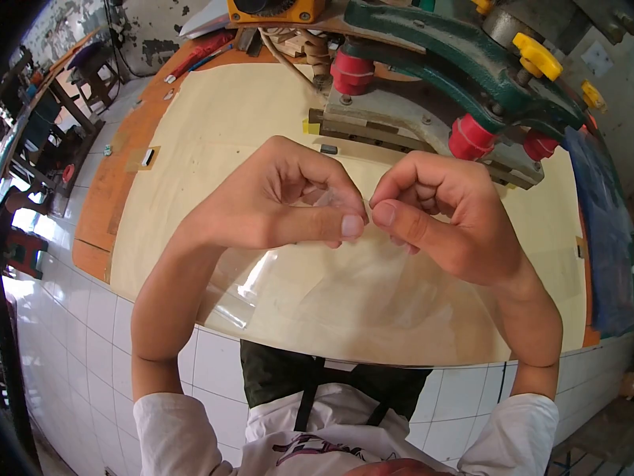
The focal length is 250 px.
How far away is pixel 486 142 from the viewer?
15.1cm

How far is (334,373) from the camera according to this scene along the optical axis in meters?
0.53

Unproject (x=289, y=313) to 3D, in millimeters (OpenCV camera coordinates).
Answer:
(-32, 86, 270)

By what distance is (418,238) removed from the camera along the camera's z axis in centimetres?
13.2

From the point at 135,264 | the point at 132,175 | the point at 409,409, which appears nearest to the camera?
the point at 135,264

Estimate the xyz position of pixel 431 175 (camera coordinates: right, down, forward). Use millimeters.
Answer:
(66, -37, 130)

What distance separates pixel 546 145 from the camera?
0.16 metres

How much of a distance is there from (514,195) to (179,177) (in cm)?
55.3

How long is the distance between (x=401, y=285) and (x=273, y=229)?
19.8 centimetres

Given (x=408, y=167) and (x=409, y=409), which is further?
(x=409, y=409)

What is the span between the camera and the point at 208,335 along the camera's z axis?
1083mm

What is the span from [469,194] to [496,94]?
0.258 ft

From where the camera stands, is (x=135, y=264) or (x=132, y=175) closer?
(x=135, y=264)

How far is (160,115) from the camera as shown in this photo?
362mm

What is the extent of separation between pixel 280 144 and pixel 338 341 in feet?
0.71

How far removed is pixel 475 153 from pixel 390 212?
0.10 m

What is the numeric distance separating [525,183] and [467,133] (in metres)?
0.15

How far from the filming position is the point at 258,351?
19.08 inches

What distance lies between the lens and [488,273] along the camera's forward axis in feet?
0.39

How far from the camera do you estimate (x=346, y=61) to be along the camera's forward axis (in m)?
0.17

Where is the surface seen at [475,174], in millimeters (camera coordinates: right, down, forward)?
(90, -38, 117)

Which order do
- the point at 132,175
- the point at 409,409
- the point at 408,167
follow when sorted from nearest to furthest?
the point at 408,167 → the point at 132,175 → the point at 409,409
